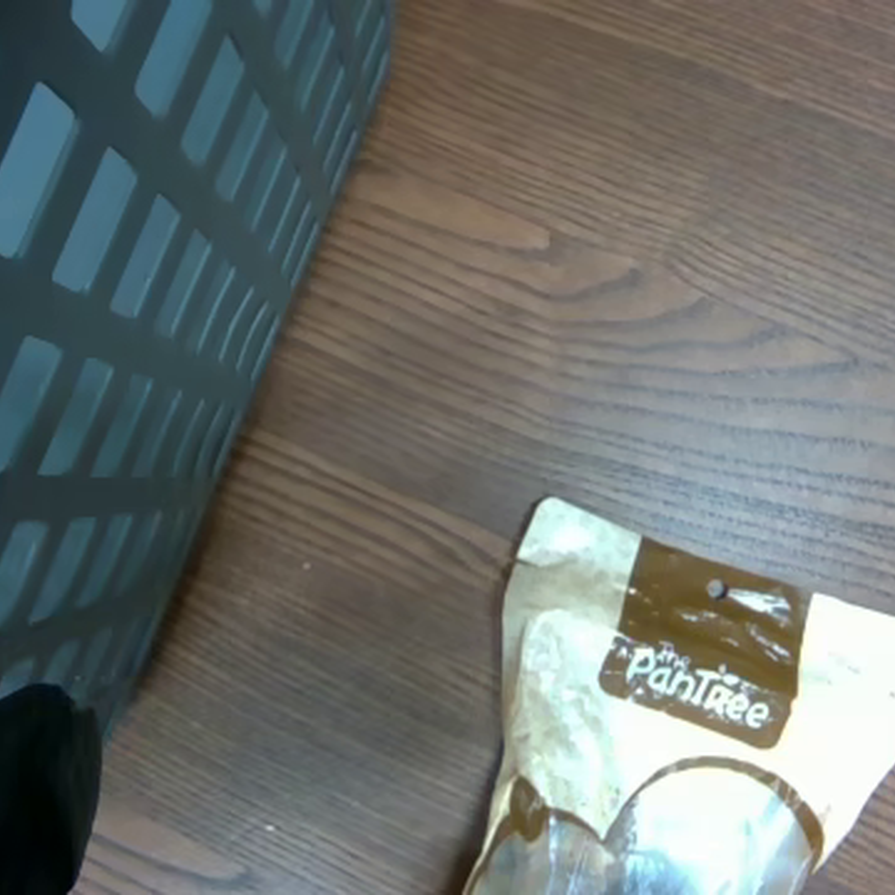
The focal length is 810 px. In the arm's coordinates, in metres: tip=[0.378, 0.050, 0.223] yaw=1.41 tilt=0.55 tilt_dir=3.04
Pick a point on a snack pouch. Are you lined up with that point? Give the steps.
Snack pouch: pixel (709, 687)
Going straight down, the gripper lands at: (490, 590)
Offset right in the picture ≈ 0.082 m
Offset up in the picture ≈ -0.033 m
Picture right, in the arm's axes = (cos(yaw), sin(yaw)) = (cos(1.41), sin(1.41)) = (0.160, 0.987)
Picture up, in the arm's axes = (-sin(yaw), cos(yaw)) = (-0.987, 0.160)
Move = offset right × picture right + offset up × picture up = 0.082 × (0.160, 0.987) + (-0.033) × (-0.987, 0.160) = (0.046, 0.076) m
Goal = tip + move = (0.378, 0.050) + (0.046, 0.076) = (0.424, 0.126) m
Length of the move = √(0.046² + 0.076²) = 0.089 m
Lined up (within 0.02 m)? 0.089 ≥ 0.02, so no
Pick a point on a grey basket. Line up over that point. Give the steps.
Grey basket: pixel (8, 185)
Going straight down, the gripper lands at: (490, 590)
Offset right in the picture ≈ -0.072 m
Offset up in the picture ≈ 0.075 m
Picture right, in the arm's axes = (cos(yaw), sin(yaw)) = (cos(1.41), sin(1.41)) = (0.160, 0.987)
Picture up, in the arm's axes = (-sin(yaw), cos(yaw)) = (-0.987, 0.160)
Move = offset right × picture right + offset up × picture up = -0.072 × (0.160, 0.987) + 0.075 × (-0.987, 0.160) = (-0.086, -0.059) m
Goal = tip + move = (0.378, 0.050) + (-0.086, -0.059) = (0.292, -0.009) m
Length of the move = √((-0.086)² + (-0.059)²) = 0.104 m
Already lined up (within 0.02 m)? 0.104 ≥ 0.02, so no
